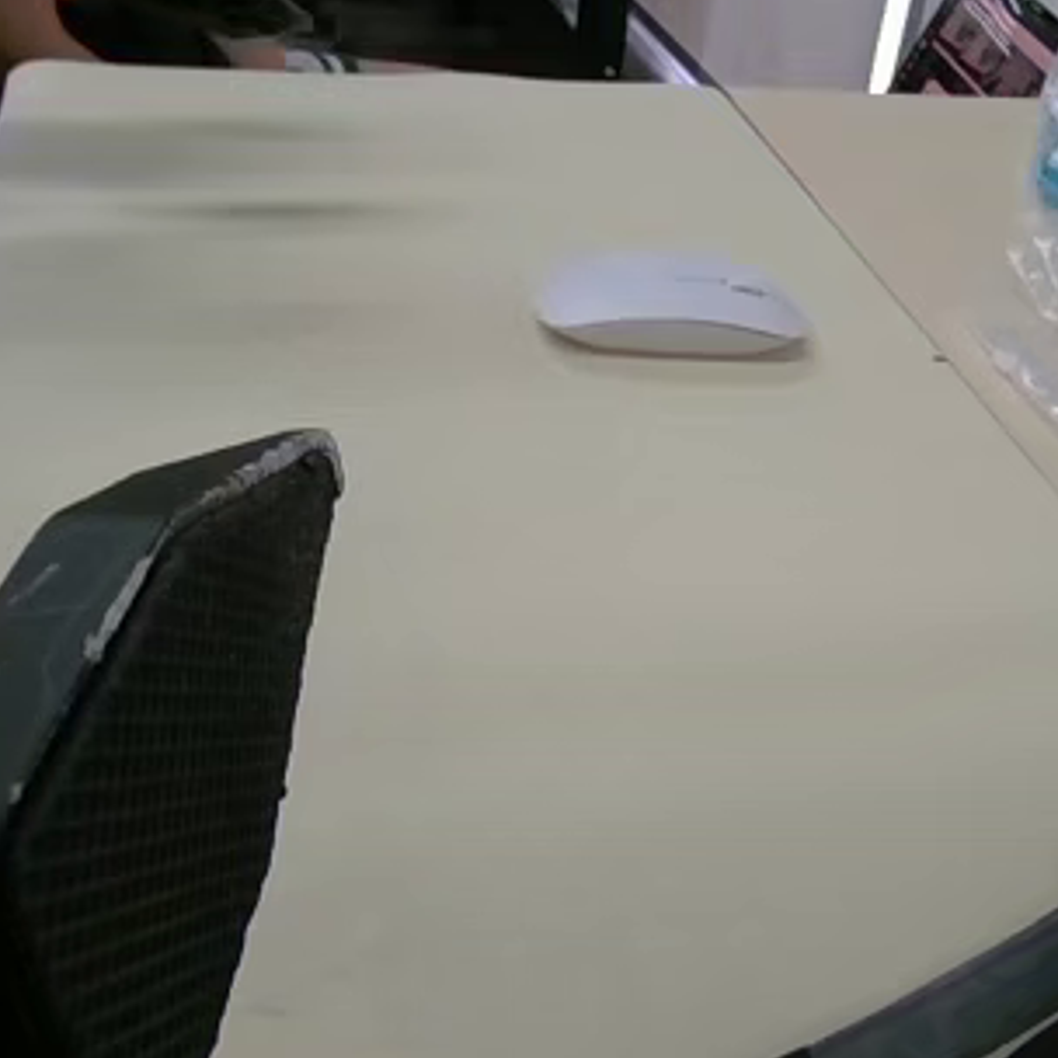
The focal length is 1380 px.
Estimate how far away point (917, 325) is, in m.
0.61
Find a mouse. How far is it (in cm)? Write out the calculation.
Position in the image: (617, 304)
Edge pixels: (537, 306), (798, 306)
Size in the image = 798 - 537 = 261 px
True size ~ 11.2 cm
Depth = focal length * true size / size in the image = 1380 * 11.2 / 261 = 59.2 cm
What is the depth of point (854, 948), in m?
0.33
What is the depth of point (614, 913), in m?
0.32
